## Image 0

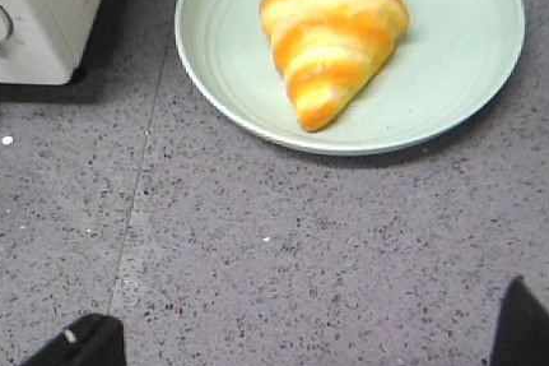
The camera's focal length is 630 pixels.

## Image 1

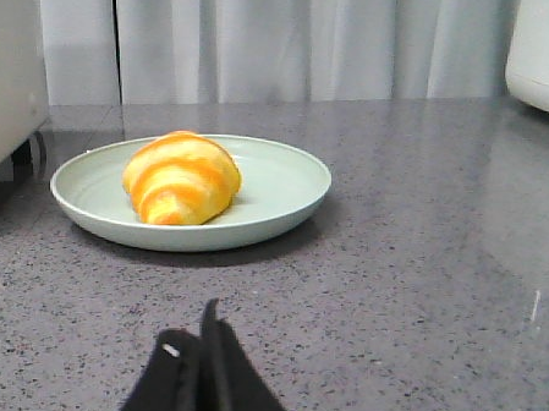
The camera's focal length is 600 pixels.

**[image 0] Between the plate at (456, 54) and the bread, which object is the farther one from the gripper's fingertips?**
the plate

